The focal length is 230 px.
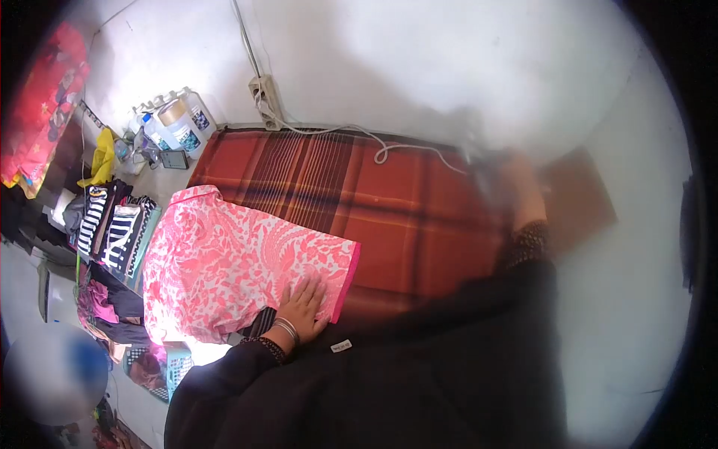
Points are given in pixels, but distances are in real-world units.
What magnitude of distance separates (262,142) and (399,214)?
1.551 ft

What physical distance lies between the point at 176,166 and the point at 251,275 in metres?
0.56

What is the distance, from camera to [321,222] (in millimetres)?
548

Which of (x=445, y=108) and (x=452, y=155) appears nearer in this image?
(x=445, y=108)

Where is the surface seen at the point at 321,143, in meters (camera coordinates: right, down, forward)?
(-0.072, -0.264, 0.629)

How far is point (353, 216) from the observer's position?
0.56 meters

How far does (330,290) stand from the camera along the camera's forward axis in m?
0.48

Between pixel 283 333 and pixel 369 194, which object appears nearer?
pixel 283 333

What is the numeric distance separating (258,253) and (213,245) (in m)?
0.13

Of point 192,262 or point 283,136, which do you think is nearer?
point 192,262

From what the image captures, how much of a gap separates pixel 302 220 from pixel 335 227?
83 millimetres

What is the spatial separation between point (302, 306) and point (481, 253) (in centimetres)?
43.0

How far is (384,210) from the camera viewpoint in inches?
21.99

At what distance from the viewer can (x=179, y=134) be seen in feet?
1.75

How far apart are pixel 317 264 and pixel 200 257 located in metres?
0.32

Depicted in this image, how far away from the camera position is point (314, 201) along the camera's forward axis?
0.57m

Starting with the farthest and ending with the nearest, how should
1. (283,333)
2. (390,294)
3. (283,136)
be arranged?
(283,136) → (390,294) → (283,333)

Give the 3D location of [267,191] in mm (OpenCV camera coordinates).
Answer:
(-213, -117, 594)

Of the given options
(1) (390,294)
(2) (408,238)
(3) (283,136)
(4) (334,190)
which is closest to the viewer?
(1) (390,294)

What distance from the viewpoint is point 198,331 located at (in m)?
0.39

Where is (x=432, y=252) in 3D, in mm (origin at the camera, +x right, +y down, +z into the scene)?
(196, 41, 500)

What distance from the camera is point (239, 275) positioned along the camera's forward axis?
0.49m

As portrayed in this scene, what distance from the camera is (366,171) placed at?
59.3 centimetres
